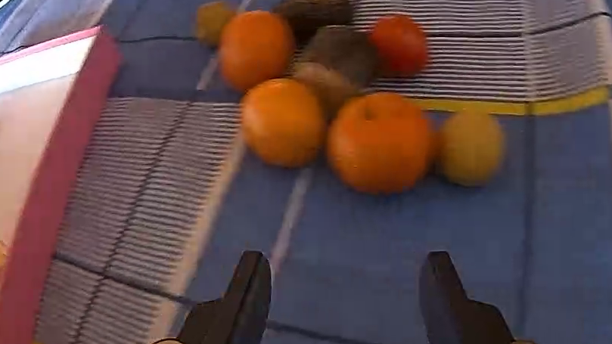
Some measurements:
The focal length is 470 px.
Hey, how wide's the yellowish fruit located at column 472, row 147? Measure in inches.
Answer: 1.0 inches.
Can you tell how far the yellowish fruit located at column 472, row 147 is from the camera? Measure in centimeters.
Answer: 16.5 centimeters.
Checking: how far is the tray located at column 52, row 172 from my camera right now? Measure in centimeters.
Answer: 20.1 centimeters.
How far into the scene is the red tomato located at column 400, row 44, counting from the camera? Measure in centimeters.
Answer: 20.2 centimeters.
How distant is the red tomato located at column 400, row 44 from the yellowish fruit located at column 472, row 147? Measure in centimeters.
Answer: 6.2 centimeters.
